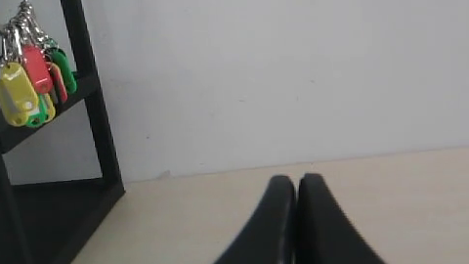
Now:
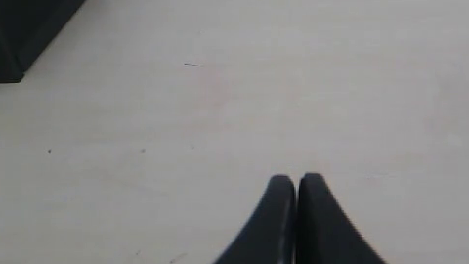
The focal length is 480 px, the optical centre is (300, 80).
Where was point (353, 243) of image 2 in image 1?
on the gripper
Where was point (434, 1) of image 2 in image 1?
[441, 197]
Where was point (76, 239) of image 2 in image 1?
out of view
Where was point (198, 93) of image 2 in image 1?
out of view
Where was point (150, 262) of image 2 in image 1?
out of view
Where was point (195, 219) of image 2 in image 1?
out of view
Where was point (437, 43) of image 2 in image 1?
[449, 243]
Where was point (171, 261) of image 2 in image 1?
out of view
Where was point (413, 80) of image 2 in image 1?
out of view
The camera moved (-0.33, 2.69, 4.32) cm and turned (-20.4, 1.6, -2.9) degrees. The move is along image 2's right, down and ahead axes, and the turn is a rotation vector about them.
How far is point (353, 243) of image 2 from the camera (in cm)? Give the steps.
In image 1: it moves with the camera, so can't triangulate
Depth by eye ≈ 8.4 cm
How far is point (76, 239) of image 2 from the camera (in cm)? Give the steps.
In image 1: out of view, so can't triangulate
Depth by eye ≈ 31.9 cm
